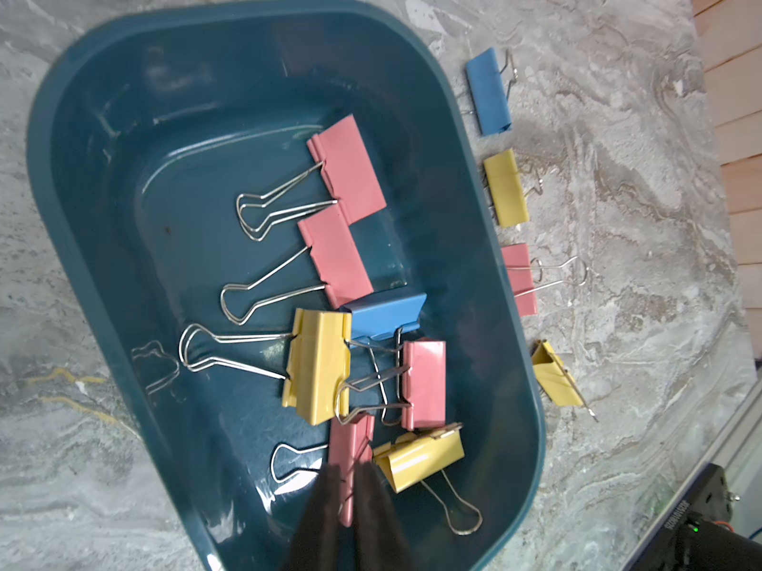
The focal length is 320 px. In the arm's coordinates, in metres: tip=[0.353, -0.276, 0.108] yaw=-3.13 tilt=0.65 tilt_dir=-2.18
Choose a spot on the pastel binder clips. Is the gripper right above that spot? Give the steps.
Pastel binder clips: at (317, 365)
Going straight down, the gripper lands at: (286, 403)
Error right in the image ≈ 0.010 m
Error up in the image ≈ 0.021 m
Image right, in the arm's axes = (cos(yaw), sin(yaw)) = (cos(-3.13), sin(-3.13)) = (-1.000, -0.012)
Image up, in the arm's axes = (-sin(yaw), cos(yaw)) = (0.012, -1.000)
Move = error right × image right + error up × image up = 0.010 × (-1.000, -0.012) + 0.021 × (0.012, -1.000) = (-0.010, -0.021) m
Target = tip + move = (0.353, -0.276) + (-0.010, -0.021) = (0.343, -0.297) m
Length of the move = √((-0.010)² + (-0.021)²) = 0.023 m
Lined up (within 0.02 m)? 0.023 ≥ 0.02, so no
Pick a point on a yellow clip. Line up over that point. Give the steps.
Yellow clip: at (422, 457)
Going straight down, the gripper lands at: (286, 403)
Error right in the image ≈ 0.078 m
Error up in the image ≈ -0.036 m
Image right, in the arm's axes = (cos(yaw), sin(yaw)) = (cos(-3.13), sin(-3.13)) = (-1.000, -0.012)
Image up, in the arm's axes = (-sin(yaw), cos(yaw)) = (0.012, -1.000)
Move = error right × image right + error up × image up = 0.078 × (-1.000, -0.012) + (-0.036) × (0.012, -1.000) = (-0.078, 0.035) m
Target = tip + move = (0.353, -0.276) + (-0.078, 0.035) = (0.275, -0.241) m
Length of the move = √((-0.078)² + 0.035²) = 0.085 m
Lined up already (within 0.02 m)? 0.085 ≥ 0.02, so no
